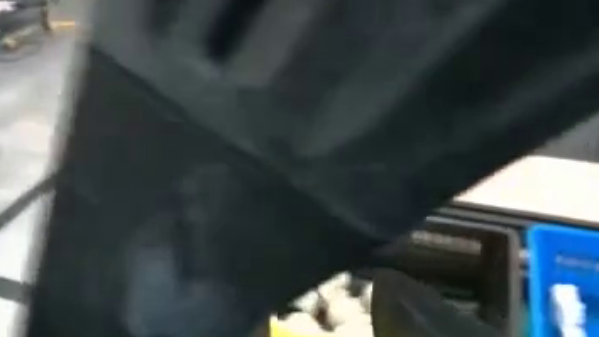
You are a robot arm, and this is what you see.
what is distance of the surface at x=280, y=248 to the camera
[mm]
Roughly 66 mm.
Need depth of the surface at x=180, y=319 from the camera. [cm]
7.7 cm, roughly.
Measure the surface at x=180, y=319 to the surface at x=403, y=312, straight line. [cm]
Looks like 3.4 cm.
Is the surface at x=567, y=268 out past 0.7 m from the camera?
No
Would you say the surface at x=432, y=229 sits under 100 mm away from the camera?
No
